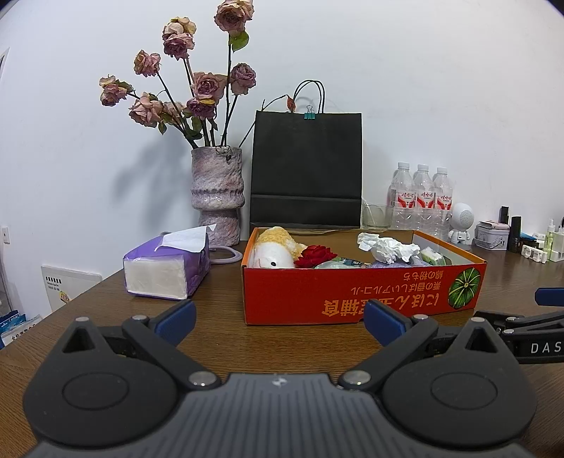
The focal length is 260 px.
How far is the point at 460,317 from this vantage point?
279 mm

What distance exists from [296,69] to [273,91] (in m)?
0.095

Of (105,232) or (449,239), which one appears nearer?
(449,239)

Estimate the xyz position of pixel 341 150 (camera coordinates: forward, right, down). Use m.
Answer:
(0.562, 0.137, -0.196)

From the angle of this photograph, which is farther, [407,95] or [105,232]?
[105,232]

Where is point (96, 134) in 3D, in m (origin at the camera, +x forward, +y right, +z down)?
(0.691, -0.630, -0.352)

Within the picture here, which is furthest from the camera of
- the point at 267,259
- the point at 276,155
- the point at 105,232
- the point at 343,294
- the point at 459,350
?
the point at 105,232

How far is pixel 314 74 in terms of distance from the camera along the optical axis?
0.625 metres

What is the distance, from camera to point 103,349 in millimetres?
63

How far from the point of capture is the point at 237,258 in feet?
1.733

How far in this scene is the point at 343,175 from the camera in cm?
57.0

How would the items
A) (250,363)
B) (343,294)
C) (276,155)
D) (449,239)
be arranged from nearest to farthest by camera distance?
(250,363)
(343,294)
(276,155)
(449,239)

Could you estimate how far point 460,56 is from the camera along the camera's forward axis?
1.844 feet

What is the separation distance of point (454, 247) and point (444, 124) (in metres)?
0.490

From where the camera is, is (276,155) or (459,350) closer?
(459,350)

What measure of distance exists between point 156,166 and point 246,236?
0.349 m

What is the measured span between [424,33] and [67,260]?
153.9 centimetres

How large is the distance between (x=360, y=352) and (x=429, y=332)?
179mm

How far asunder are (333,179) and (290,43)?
437 mm

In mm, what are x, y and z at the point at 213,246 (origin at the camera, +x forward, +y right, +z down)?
(588, -154, 22)

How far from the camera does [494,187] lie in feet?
2.130

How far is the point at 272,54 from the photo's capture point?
618mm

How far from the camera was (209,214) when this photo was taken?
0.610m
